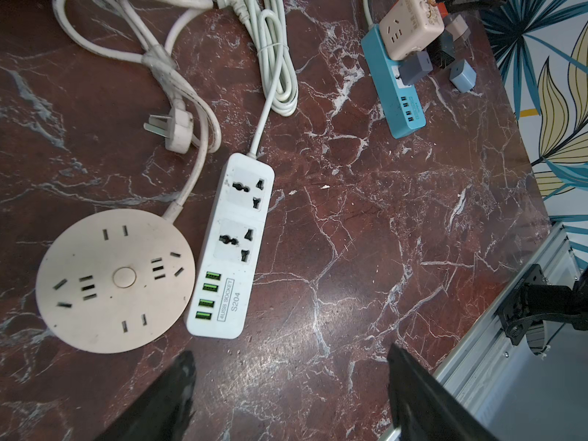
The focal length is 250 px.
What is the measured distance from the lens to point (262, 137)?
292mm

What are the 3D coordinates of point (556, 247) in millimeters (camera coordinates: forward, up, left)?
(629, -65, -665)

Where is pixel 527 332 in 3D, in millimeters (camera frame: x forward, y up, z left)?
(487, -205, -458)

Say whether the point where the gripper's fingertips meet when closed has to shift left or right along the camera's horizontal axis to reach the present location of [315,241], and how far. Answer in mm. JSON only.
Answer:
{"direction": "right", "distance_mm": 27}

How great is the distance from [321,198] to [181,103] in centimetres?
18.2

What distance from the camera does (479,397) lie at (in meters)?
0.400

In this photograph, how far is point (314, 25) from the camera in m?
0.356

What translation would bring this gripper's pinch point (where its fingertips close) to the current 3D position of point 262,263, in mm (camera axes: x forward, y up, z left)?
(174, 6, 34)

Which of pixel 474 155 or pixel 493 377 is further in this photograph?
pixel 474 155

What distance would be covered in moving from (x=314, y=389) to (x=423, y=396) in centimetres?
24.2

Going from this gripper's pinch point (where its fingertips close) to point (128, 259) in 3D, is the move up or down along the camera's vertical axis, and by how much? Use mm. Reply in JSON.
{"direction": "up", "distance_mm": 22}

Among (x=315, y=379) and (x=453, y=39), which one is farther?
(x=453, y=39)

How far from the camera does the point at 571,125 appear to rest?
1.953 ft

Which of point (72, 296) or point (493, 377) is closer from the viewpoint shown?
point (72, 296)

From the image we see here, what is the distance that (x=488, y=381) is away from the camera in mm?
417

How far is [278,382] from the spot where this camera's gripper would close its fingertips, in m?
0.197

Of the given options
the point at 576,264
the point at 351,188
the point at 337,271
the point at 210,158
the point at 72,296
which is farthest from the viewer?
the point at 576,264

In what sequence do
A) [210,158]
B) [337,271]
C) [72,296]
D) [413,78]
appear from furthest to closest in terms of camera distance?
[413,78]
[337,271]
[210,158]
[72,296]

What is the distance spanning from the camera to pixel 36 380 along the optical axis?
0.179 m

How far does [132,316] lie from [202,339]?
6.9 centimetres

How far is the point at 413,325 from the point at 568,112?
660 millimetres

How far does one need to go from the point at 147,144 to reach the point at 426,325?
426 mm

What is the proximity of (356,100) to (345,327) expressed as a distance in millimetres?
303

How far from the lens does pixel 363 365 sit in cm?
31.1

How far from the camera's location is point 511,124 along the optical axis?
618 mm

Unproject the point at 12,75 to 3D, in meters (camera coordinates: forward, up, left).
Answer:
(0.195, 0.109, 0.226)

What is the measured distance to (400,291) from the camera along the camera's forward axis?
14.13 inches
